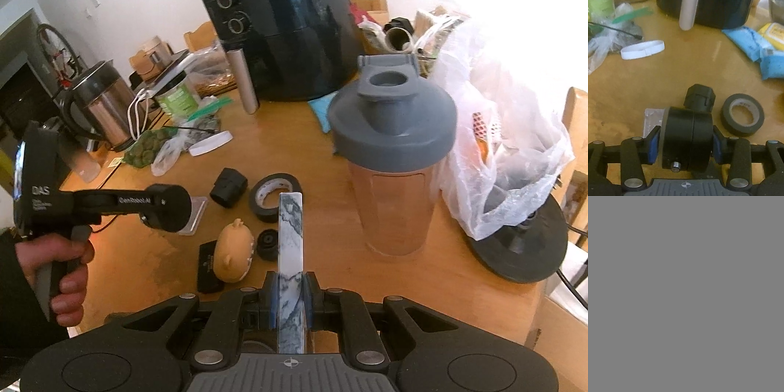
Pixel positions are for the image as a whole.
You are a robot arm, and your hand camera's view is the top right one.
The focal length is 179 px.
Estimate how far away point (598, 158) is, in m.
0.074
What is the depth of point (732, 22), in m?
0.416
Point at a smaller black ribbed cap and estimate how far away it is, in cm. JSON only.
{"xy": [699, 96], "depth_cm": 25.7}
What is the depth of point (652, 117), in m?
0.264
